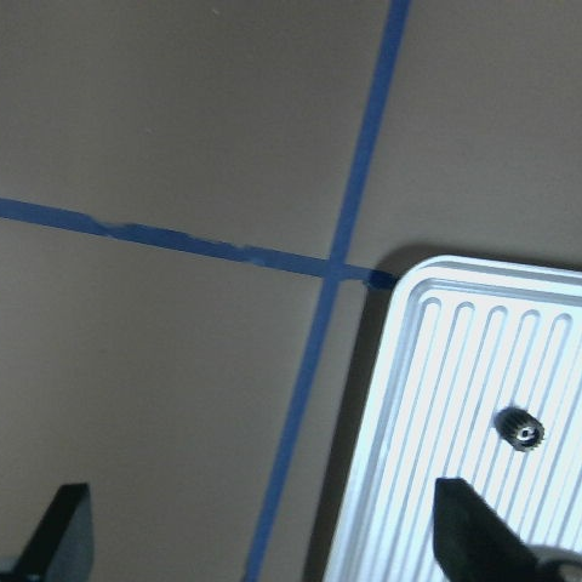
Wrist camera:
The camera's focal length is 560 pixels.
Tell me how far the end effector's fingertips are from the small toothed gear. Around 23.7 centimeters
